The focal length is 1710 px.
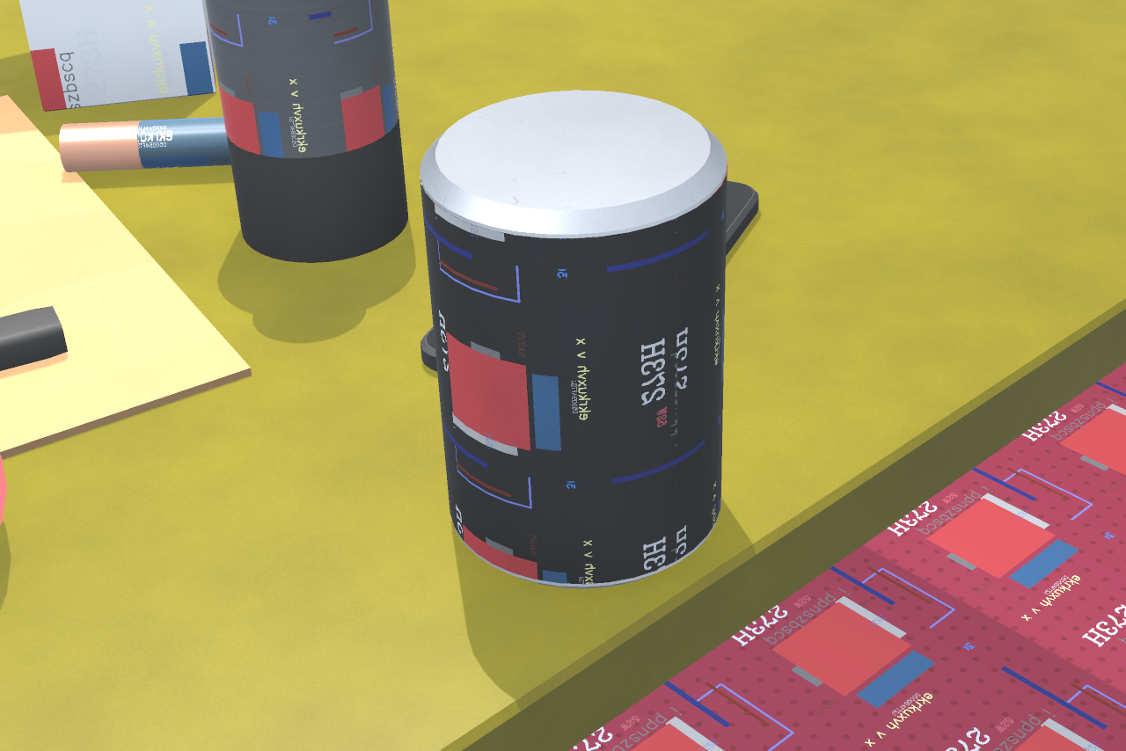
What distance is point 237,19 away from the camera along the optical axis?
54.9 centimetres

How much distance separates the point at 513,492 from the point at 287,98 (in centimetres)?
19.6

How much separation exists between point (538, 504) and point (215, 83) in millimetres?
360

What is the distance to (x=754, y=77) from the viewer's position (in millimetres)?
713

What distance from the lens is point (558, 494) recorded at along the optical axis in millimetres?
422

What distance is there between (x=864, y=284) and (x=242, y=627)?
0.800 ft

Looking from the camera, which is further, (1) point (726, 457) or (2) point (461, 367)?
(1) point (726, 457)

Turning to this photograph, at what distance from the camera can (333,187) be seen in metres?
0.579

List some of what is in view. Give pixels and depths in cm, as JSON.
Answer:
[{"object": "battery", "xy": [143, 144], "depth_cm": 64.2}]

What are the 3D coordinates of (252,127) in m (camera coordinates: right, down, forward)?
(-0.104, -0.083, 0.570)

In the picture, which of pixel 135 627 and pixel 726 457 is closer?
pixel 135 627

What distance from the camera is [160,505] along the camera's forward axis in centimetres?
47.9

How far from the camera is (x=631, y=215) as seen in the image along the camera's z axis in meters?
0.384

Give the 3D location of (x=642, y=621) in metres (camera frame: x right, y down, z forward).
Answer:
(0.020, 0.062, 0.432)

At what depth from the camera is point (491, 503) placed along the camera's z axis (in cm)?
43.3

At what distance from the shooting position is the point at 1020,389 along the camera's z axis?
1.718 ft

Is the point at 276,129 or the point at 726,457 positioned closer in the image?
the point at 726,457

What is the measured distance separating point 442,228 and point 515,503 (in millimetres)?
74
